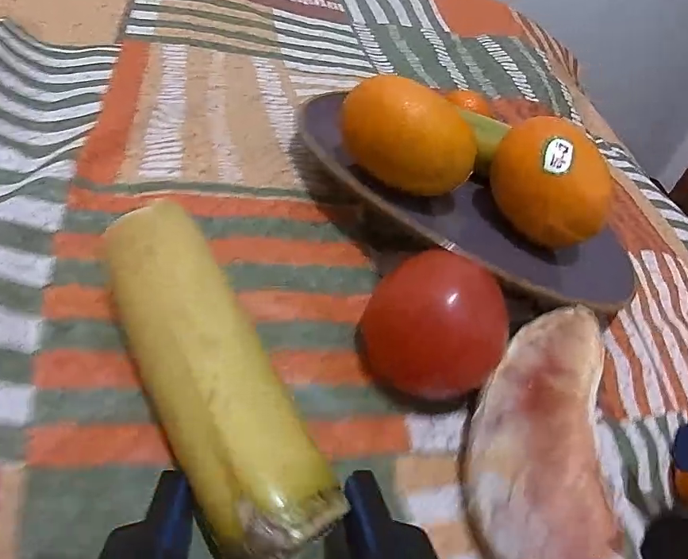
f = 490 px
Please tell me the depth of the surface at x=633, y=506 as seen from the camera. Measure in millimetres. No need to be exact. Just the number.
155
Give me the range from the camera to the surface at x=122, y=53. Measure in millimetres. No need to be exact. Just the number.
278
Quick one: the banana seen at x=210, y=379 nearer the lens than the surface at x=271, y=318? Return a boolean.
true
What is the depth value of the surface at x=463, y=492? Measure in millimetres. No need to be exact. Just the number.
138
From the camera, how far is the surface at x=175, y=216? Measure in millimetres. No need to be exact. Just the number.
140
